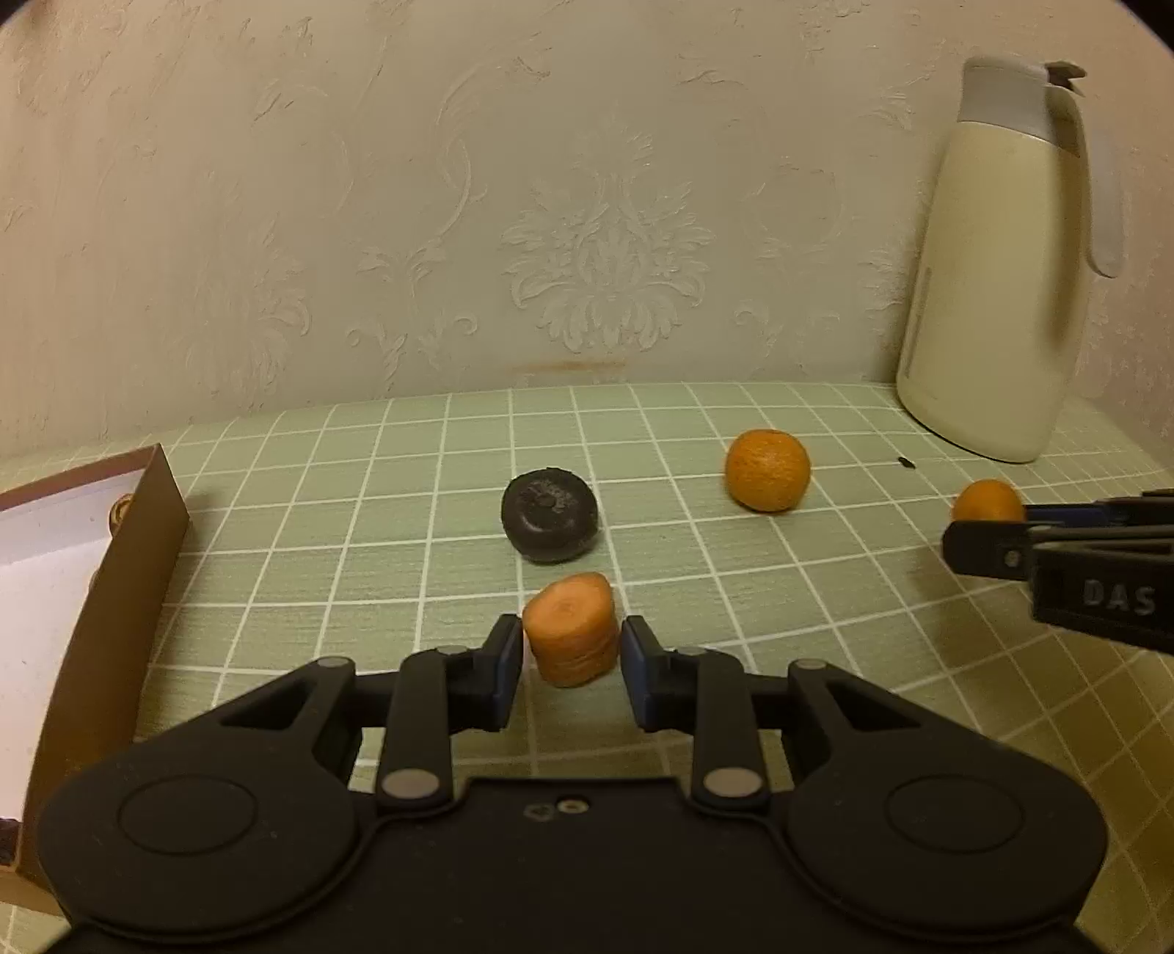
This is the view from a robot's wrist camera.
**Suppose the round orange at <768, 465> gets towed away from the dark round fruit at <548, 508>. Which side of the round orange at <768, 465> is at the front, left or right?
[A] left
[B] right**
[B] right

**Consider two statements: the round orange at <768, 465> is to the right of the dark round fruit at <548, 508>, and the round orange at <768, 465> is to the left of the dark round fruit at <548, 508>. Which statement holds, the second claim or the first claim?
[A] the first claim
[B] the second claim**
[A] the first claim

